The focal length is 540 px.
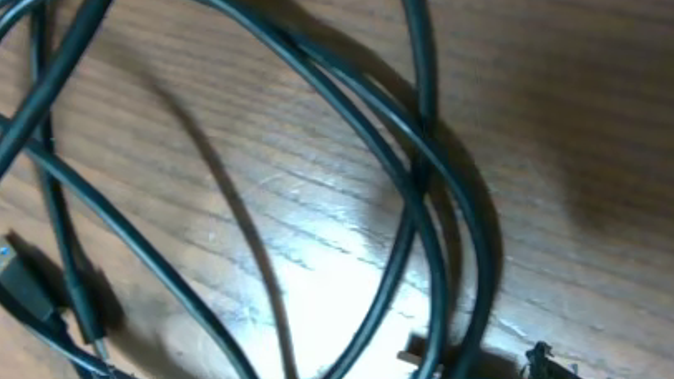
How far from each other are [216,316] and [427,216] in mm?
77

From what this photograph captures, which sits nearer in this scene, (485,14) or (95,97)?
(485,14)

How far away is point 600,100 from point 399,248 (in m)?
0.06

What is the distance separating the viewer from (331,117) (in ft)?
0.48

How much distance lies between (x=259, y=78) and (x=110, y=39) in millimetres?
55

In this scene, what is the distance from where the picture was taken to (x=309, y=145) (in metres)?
0.15

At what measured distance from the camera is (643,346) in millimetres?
128

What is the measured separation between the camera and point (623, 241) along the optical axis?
0.13 m

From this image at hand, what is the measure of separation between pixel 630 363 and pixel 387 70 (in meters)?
0.09

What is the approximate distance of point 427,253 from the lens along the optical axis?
134 millimetres

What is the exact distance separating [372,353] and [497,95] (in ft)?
0.25

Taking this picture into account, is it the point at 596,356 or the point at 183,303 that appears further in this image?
the point at 183,303

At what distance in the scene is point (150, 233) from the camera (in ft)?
0.57

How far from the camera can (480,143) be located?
0.445 ft

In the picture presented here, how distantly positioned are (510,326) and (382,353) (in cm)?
3.6

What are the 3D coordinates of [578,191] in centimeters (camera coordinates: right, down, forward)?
(5.7, 0.1, 13.0)

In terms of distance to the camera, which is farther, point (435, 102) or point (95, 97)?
point (95, 97)

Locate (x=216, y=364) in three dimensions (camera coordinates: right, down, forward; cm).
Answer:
(-3.9, 5.7, 17.0)

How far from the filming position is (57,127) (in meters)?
0.18

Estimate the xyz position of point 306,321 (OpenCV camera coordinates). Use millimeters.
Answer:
(-9, 39, 157)

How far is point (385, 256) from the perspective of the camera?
5.79 inches
